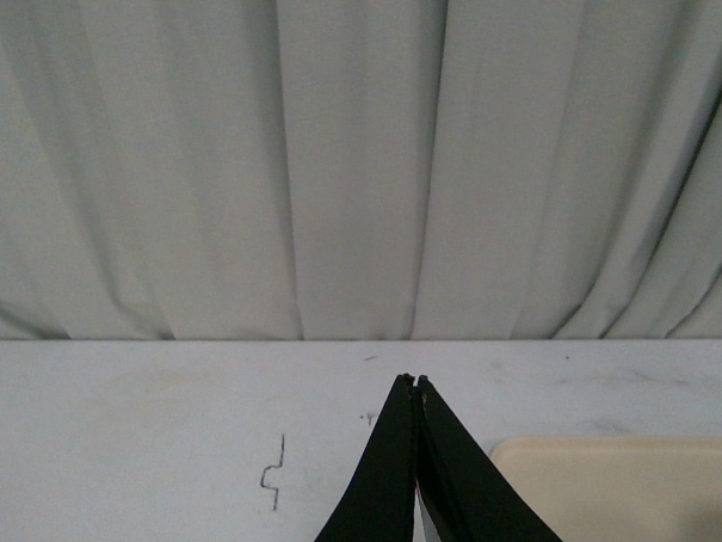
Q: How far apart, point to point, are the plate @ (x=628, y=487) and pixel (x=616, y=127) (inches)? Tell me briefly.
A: Best guess: 11.2 in.
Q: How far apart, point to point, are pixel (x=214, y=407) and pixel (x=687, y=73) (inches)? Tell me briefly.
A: Best guess: 18.6 in.
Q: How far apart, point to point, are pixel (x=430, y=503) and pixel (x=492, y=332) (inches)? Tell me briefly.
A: Best guess: 17.9 in.
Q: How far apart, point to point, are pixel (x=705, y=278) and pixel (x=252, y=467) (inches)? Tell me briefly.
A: Best guess: 18.0 in.
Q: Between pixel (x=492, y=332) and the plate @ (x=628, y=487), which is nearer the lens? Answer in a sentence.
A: It's the plate @ (x=628, y=487).
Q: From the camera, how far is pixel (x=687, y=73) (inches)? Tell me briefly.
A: Looks like 13.7 in.
